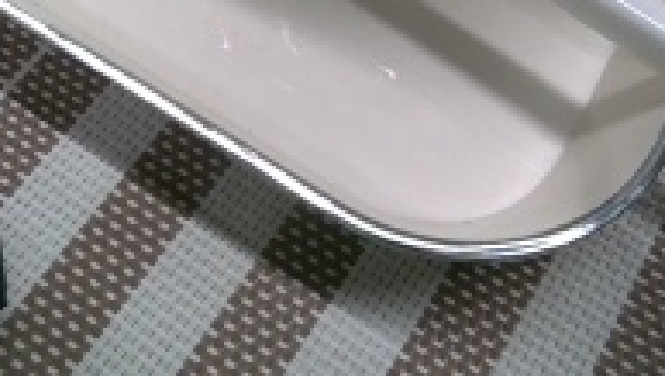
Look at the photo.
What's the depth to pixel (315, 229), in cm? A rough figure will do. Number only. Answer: 11
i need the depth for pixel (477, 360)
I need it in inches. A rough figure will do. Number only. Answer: 4
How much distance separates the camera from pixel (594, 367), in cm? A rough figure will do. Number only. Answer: 10
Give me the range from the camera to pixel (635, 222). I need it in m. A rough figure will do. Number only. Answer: 0.11
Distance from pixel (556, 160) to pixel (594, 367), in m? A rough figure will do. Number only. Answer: 0.03
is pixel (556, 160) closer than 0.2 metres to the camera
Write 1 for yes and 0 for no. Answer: 1
